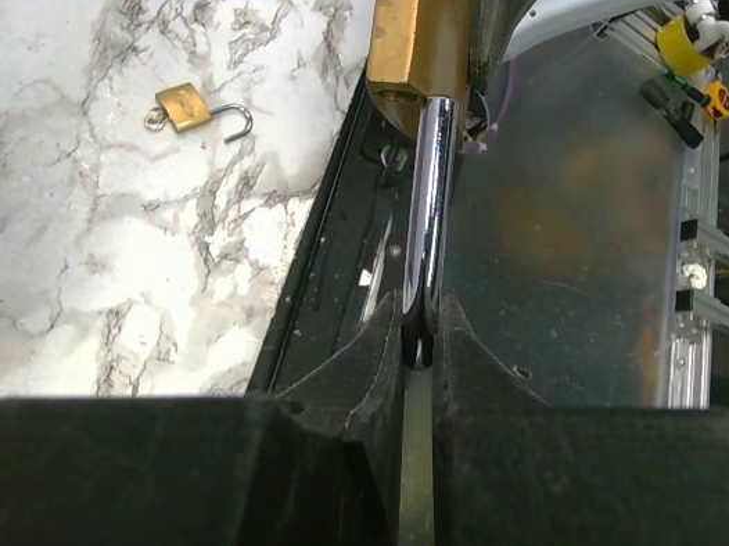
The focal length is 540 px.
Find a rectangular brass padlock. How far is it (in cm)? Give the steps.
Position in the image: (183, 106)
Opposite edges: (171, 88), (196, 125)
Size in pixels = sqrt((196 - 171)^2 + (125 - 88)^2) = 45 px
Actual size ≈ 3.7 cm
Depth = focal length * actual size / size in pixels = 540 * 3.7 / 45 = 44.4 cm
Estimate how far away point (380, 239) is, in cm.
54.3
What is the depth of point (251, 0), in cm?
52.2
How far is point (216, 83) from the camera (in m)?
0.489
